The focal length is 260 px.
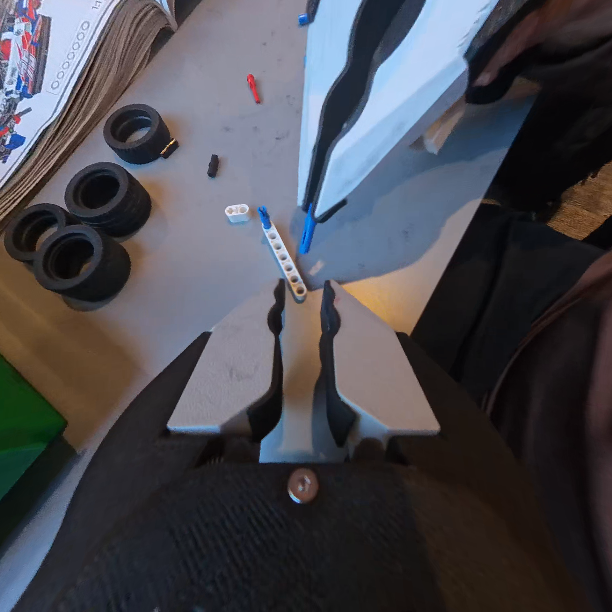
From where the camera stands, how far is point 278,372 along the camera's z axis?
79 mm

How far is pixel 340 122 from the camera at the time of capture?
0.104 metres

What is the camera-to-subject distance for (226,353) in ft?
0.280

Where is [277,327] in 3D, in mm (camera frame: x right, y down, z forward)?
(-12, 9, 110)

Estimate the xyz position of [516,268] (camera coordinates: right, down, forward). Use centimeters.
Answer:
(19.1, -3.4, 23.3)

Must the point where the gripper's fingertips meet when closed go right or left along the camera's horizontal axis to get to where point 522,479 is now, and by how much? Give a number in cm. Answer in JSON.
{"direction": "right", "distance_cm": 4.6}

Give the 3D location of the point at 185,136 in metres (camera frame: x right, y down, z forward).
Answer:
(-0.092, -0.129, 0.196)

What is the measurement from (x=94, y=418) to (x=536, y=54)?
31.4 centimetres

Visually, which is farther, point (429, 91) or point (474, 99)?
point (474, 99)

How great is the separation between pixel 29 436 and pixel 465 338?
29.5 cm

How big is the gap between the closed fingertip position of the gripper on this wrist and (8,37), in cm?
31.1

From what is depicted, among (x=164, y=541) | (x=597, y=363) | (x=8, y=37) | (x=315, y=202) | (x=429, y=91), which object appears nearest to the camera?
(x=164, y=541)

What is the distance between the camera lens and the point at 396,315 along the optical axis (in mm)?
148

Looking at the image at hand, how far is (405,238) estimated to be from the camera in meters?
0.160

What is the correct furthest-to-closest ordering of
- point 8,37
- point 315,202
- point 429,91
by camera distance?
point 8,37
point 315,202
point 429,91

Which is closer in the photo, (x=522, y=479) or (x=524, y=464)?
(x=522, y=479)

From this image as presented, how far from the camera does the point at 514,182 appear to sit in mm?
803

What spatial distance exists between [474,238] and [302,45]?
227mm

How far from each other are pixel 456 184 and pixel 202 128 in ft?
0.618

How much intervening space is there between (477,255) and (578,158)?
0.731 metres

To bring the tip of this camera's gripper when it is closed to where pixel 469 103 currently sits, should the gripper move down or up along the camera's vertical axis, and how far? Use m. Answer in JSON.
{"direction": "up", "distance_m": 0.124}

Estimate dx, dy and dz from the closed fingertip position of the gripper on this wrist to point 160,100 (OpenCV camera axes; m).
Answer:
(-0.117, -0.151, 0.055)

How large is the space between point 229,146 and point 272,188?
0.168 ft

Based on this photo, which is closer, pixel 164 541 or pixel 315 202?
pixel 164 541

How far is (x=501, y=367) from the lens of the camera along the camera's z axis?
0.692 ft

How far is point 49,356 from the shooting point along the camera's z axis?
15.6cm

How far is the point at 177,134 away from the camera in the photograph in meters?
0.197
